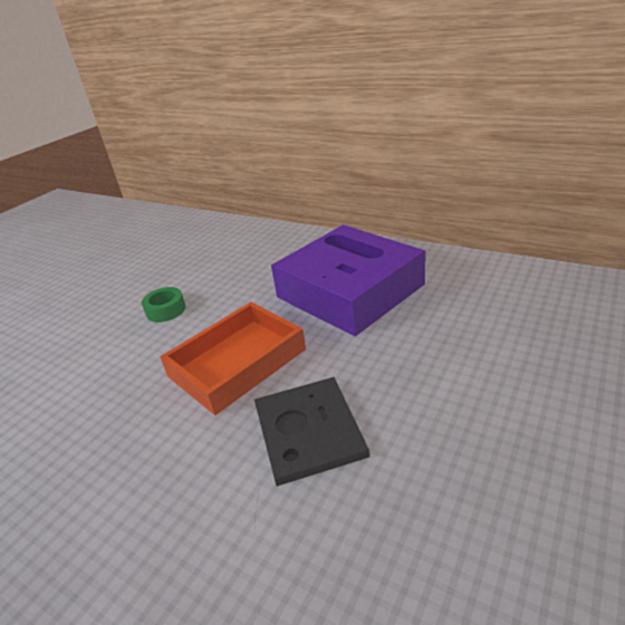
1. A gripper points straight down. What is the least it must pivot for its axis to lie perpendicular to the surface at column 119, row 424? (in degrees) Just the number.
0
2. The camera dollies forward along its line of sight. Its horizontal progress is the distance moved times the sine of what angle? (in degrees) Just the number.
55
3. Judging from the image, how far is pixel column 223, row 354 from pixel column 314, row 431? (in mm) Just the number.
149
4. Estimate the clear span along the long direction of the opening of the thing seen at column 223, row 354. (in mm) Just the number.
106
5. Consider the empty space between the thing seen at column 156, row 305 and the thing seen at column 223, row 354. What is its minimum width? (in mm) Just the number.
85
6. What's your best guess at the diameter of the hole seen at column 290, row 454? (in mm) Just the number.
13
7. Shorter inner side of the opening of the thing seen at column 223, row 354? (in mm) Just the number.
72
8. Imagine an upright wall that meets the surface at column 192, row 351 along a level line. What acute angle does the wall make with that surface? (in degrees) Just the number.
1
